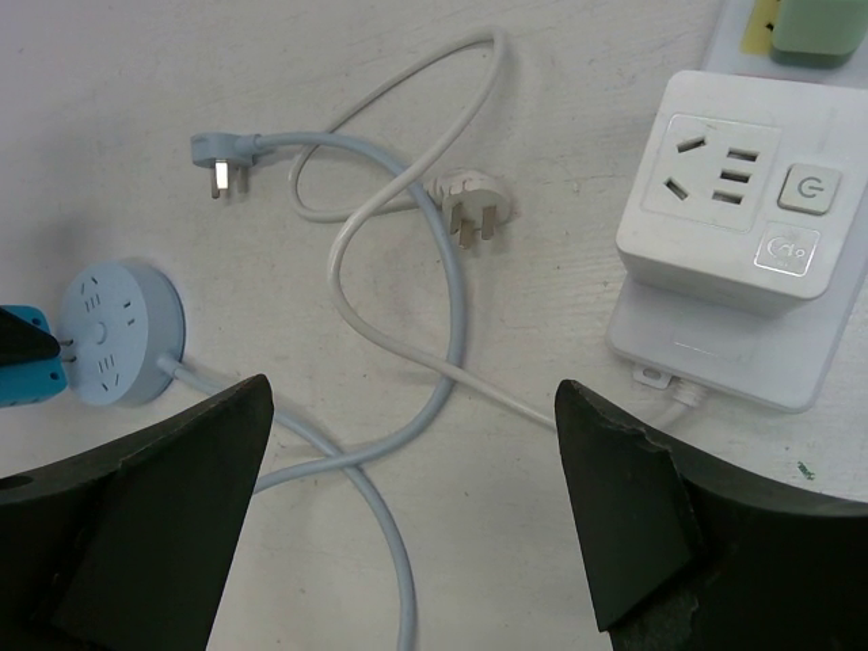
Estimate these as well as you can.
Compute the distance along the gripper's forward axis from the finger tips to the plug at (475, 200). Report lengths in m. Answer in JSON.
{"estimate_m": 0.132}
teleop check: sideways distance from claw to the white power strip at (739, 328), in m? Answer in JSON. Count left as positive.
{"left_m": -0.121}
What lateral offset do the fingertips have to make up to be aligned with the plug at (475, 200), in m? Answer in JSON. Positive means left.
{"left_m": -0.025}
What's the remaining forward stroke to the white power strip at (739, 328), in m? Answer in JSON.
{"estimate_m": 0.046}
